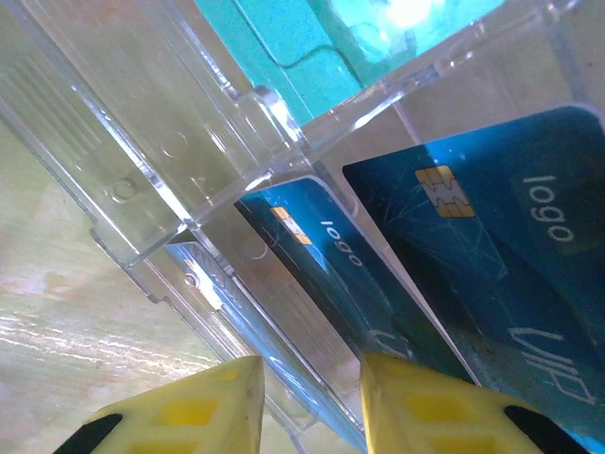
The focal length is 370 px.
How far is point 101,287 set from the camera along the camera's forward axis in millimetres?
126

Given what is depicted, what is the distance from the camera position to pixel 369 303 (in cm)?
8.1

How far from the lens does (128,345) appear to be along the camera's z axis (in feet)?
0.43

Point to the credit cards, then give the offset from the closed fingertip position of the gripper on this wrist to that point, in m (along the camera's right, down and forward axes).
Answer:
(492, 246), offset (0.031, -0.033, -0.029)

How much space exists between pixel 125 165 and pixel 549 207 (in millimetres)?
117

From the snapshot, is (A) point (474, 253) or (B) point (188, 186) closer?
(A) point (474, 253)

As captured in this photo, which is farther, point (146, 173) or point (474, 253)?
point (146, 173)

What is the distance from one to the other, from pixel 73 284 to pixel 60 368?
0.03m

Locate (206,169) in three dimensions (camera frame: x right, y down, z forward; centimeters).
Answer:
(-3.4, -2.0, 12.6)

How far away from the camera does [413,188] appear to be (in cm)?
6.9

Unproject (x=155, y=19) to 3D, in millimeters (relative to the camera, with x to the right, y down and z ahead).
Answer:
(-47, -65, 115)

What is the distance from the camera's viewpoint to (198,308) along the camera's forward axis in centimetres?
13.4

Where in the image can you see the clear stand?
(189, 161)

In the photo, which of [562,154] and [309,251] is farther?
[309,251]

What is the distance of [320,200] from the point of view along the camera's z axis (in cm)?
6.5

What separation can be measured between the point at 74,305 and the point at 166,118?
7.1cm

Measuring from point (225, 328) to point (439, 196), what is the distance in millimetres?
99

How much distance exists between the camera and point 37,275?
0.12 meters

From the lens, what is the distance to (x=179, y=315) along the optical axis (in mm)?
133
